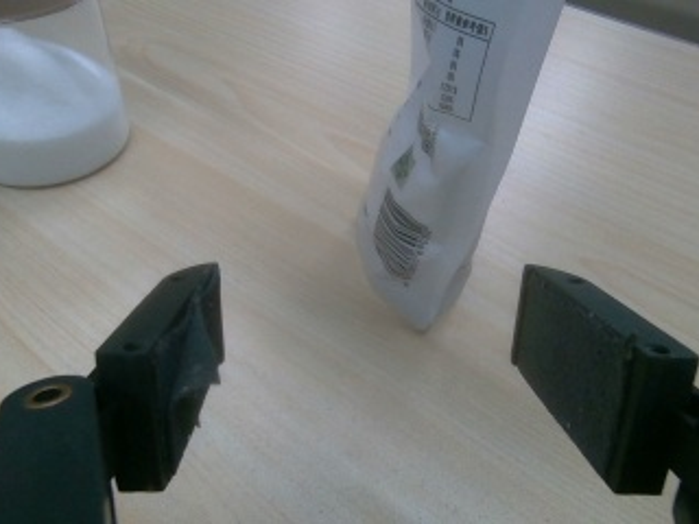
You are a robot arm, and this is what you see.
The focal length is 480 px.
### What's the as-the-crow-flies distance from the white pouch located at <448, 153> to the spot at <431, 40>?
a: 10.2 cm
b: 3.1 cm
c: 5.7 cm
b: 3.1 cm

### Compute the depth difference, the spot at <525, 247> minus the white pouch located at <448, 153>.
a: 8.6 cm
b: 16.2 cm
a: 8.6 cm

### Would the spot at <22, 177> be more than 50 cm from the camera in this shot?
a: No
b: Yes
a: No

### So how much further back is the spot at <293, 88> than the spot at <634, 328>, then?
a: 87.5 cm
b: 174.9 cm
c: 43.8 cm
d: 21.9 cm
d: 21.9 cm

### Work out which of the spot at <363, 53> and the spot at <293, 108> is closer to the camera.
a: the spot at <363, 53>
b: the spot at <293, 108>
b: the spot at <293, 108>

